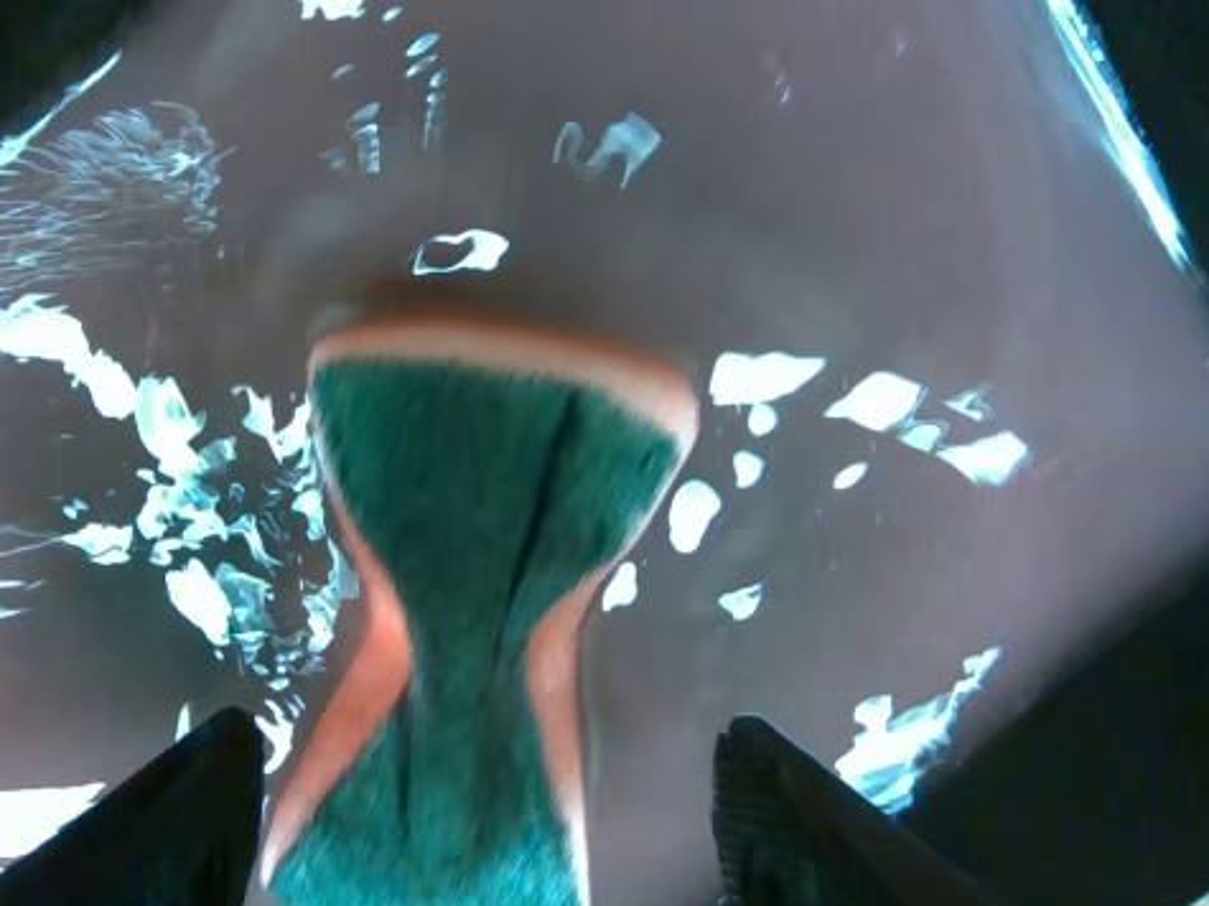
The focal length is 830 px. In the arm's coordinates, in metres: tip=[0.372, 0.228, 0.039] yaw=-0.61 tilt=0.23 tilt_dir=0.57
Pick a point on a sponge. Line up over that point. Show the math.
Sponge: pixel (502, 431)
Where the gripper would land: (474, 690)
Offset right in the picture ≈ 0.003 m
Offset up in the picture ≈ 0.035 m
Picture right, in the arm's axes = (cos(yaw), sin(yaw)) = (cos(-0.61), sin(-0.61)) = (0.820, -0.573)
Picture up, in the arm's axes = (-sin(yaw), cos(yaw)) = (0.573, 0.820)
Move = offset right × picture right + offset up × picture up = 0.003 × (0.820, -0.573) + 0.035 × (0.573, 0.820) = (0.023, 0.027) m
Target = tip + move = (0.372, 0.228) + (0.023, 0.027) = (0.395, 0.255) m
Distance to move = √(0.023² + 0.027²) = 0.035 m
Lined up already (within 0.02 m)? 0.035 ≥ 0.02, so no
